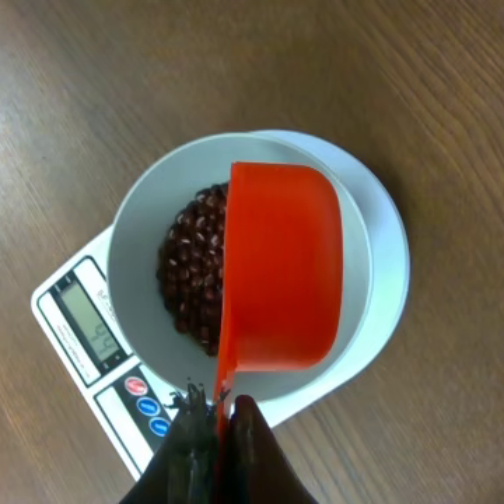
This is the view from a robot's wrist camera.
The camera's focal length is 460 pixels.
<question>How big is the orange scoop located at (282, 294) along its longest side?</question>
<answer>49 mm, roughly.</answer>
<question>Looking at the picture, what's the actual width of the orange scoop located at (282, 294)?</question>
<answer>It's about 27 mm across.</answer>
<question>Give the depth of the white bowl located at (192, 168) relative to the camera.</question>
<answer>Roughly 224 mm from the viewpoint.</answer>
